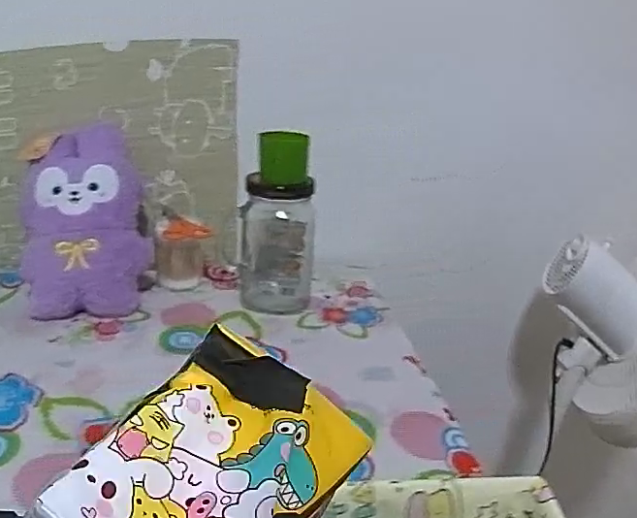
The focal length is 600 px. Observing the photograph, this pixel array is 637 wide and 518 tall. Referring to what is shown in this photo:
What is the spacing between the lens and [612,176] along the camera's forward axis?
0.829 m

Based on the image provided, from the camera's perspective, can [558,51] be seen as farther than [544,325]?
No

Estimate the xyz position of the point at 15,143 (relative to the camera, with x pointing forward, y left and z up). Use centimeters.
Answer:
(63.8, 34.7, 15.1)

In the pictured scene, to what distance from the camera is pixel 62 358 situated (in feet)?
1.680

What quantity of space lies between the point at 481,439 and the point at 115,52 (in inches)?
31.56

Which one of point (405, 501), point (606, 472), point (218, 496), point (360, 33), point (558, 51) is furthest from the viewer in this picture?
point (606, 472)

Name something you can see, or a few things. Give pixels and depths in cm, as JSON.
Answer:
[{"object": "white floor fan", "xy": [635, 343], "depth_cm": 69.5}]

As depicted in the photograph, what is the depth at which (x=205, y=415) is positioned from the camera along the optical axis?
123mm

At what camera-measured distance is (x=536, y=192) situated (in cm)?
81.4

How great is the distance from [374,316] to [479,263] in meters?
0.255

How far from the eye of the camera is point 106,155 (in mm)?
625

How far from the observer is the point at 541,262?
0.857 m

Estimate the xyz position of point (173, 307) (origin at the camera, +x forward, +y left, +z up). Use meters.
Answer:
(0.625, 0.155, -0.051)

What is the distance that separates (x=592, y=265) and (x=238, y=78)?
470mm

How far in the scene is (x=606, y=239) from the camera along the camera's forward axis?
0.866 m

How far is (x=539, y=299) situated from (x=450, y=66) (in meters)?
0.370

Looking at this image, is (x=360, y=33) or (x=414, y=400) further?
(x=360, y=33)

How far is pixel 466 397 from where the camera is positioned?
91.8 centimetres
